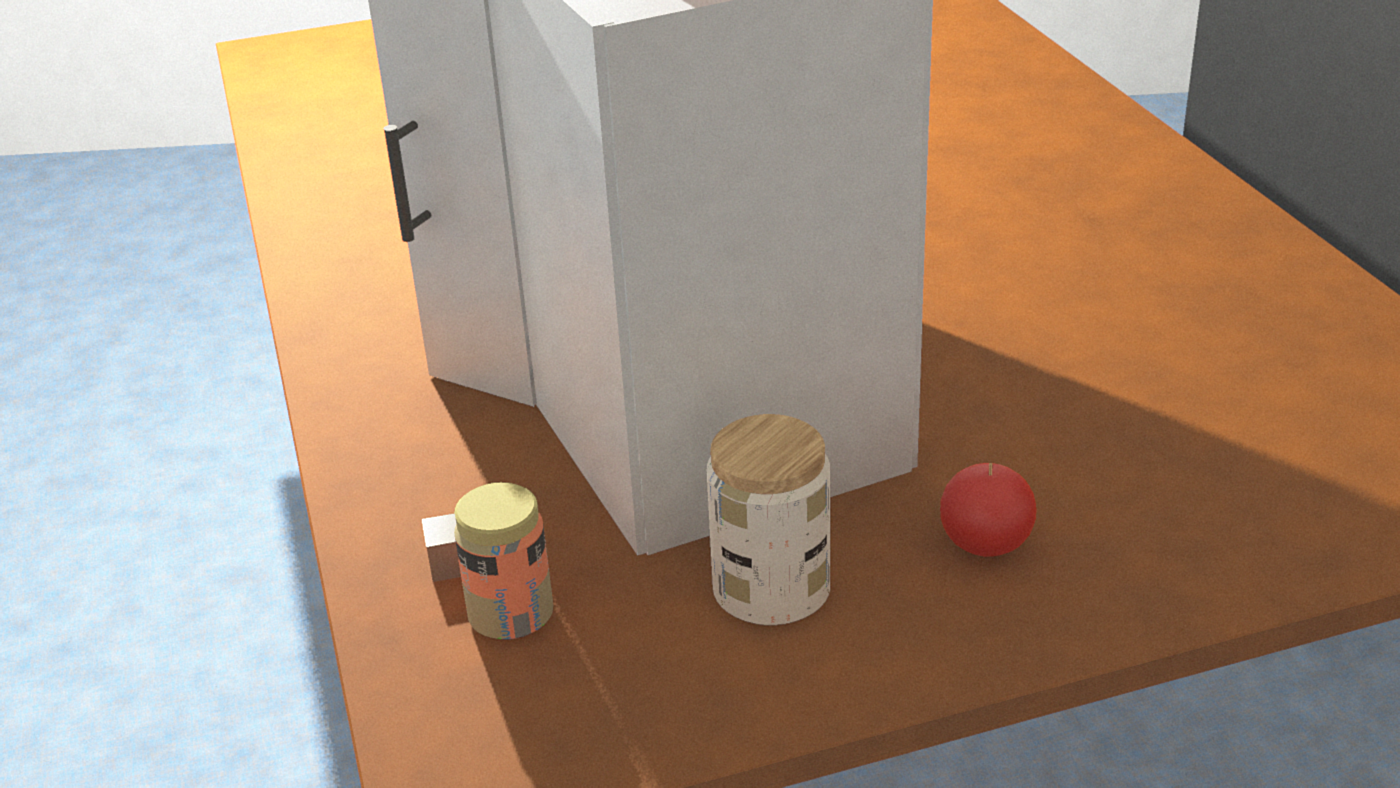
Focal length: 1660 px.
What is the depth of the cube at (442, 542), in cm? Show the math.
Physical span ≈ 4.9 cm
Edges: (438, 517), (448, 578)
Span in pixels = √((448 - 438)² + (578 - 517)²) = 62 px
Distance from the camera = focal length × physical span / span in pixels = 1660 × 4.9 / 62 = 131.2 cm
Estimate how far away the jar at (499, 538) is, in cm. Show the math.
Physical span ≈ 11.6 cm
Edges: (491, 484), (515, 637)
Span in pixels = √((515 - 491)² + (637 - 484)²) = 155 px
Distance from the camera = focal length × physical span / span in pixels = 1660 × 11.6 / 155 = 124.2 cm
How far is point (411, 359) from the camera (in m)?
1.58
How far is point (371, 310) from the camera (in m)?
1.66
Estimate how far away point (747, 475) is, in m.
1.17
